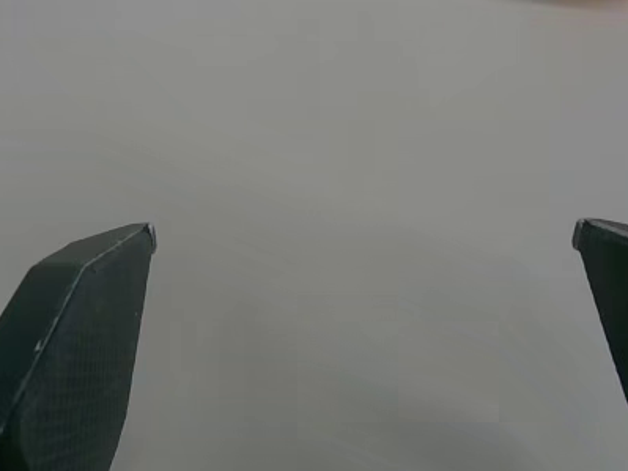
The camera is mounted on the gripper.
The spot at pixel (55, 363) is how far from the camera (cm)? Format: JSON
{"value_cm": 6.4}
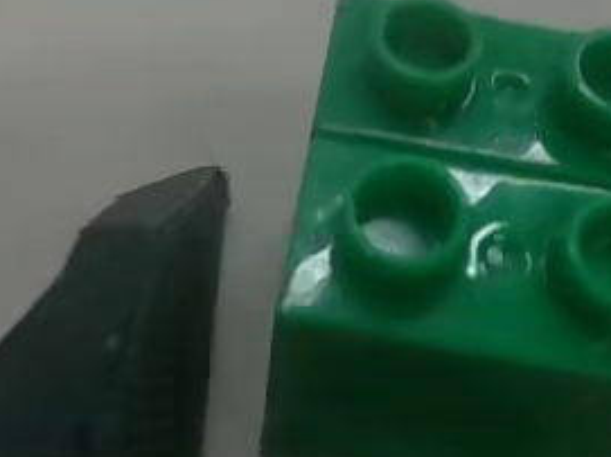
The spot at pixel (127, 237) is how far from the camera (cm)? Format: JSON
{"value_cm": 7.7}
